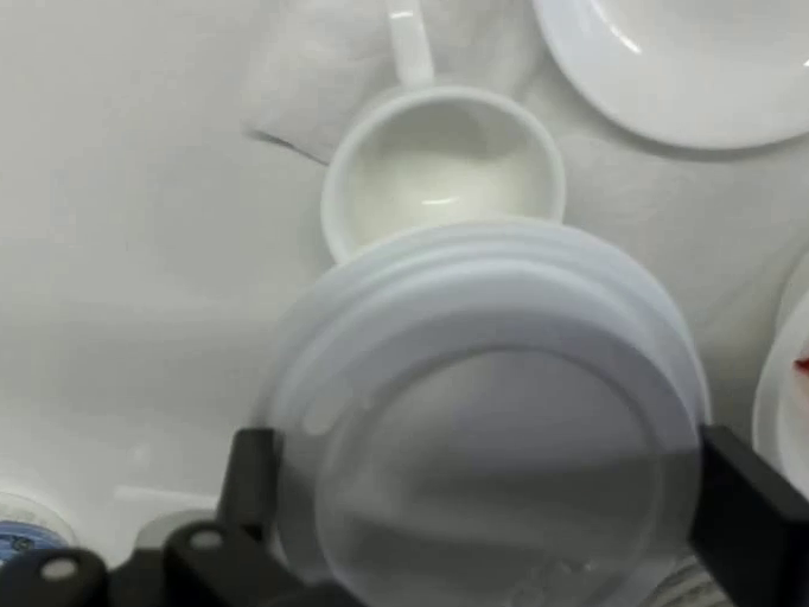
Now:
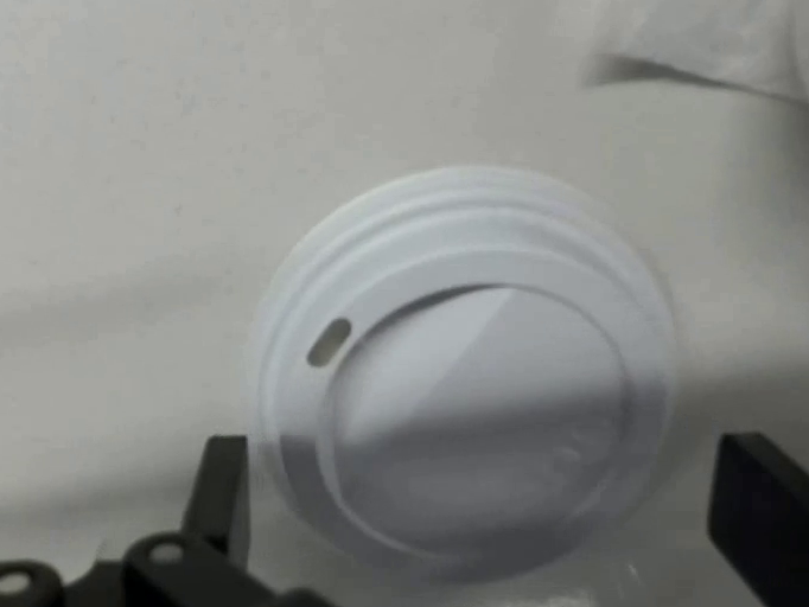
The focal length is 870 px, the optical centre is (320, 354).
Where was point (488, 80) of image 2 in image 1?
[190, 114]
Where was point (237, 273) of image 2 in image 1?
[20, 173]
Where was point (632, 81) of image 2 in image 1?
[273, 143]
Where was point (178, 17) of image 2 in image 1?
[13, 17]
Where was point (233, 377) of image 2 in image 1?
[5, 234]
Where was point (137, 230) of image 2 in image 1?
out of view
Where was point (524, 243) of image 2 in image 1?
[195, 213]
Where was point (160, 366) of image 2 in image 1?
out of view
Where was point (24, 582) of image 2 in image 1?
on the gripper
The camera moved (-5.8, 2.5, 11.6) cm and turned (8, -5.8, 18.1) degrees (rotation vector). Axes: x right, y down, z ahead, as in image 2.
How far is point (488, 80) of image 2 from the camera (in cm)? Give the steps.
Same point in image 1: (190, 114)
Lens distortion: small
Without the rotation = (190, 114) rotated by (-8, 5.8, -18.1) degrees = (233, 277)
Parallax in x = 233 − 488 = -255 px
Pixels from centre = 233 − 320 = -87 px
Depth = (focal length × move right − pixels from centre × move ahead) ÷ parallax = (870 × (-5.8) − (-87) × 11.6) ÷ (-255) = (-5046 − (-1009.2)) ÷ (-255) = -4036.8 ÷ (-255) = 15.8 cm
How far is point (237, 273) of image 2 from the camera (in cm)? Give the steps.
Same point in image 1: (20, 173)
Lens distortion: small
Without the rotation = (20, 173) rotated by (-8, 5.8, -18.1) degrees = (97, 382)
Parallax in x = 97 − 237 = -140 px
Pixels from centre = 97 − 320 = -223 px
Depth = (focal length × move right − pixels from centre × move ahead) ÷ parallax = (870 × (-5.8) − (-223) × 11.6) ÷ (-140) = (-5046 − (-2586.8)) ÷ (-140) = -2459.2 ÷ (-140) = 17.6 cm
